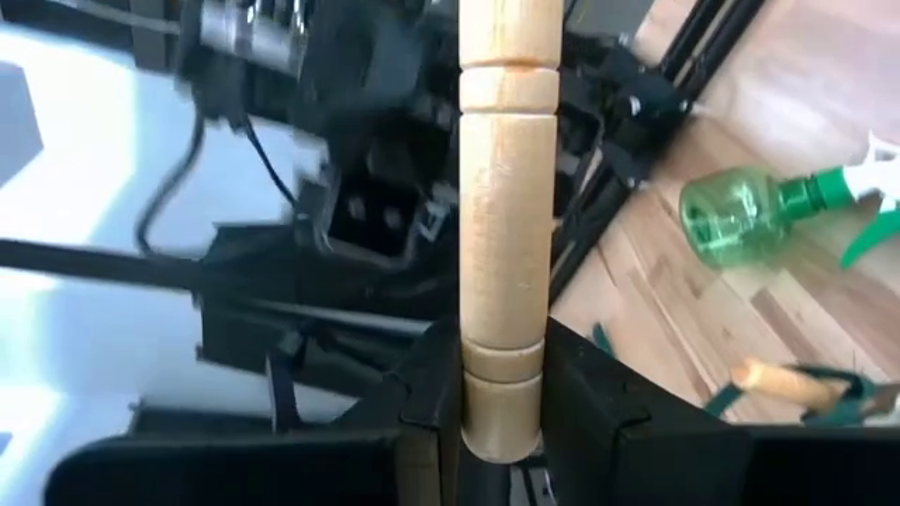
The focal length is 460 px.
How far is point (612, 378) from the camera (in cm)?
7.1
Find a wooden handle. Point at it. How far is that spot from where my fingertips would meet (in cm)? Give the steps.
Where the fingertips would meet: at (502, 329), depth ≈ 10.9 cm
Wooden handle: at (757, 377), depth ≈ 22.8 cm
Ahead = object depth − fingertip depth = 22.8 − 10.9 = 11.9 cm
Right of the fingertips ≈ 14.1 cm
Down from the fingertips ≈ 4.5 cm
Straight-line distance = √(ahead² + right² + down²) = √(11.9² + 14.1² + 4.5²) = 19.0 cm
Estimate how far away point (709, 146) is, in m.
0.501
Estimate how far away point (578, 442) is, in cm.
7.2
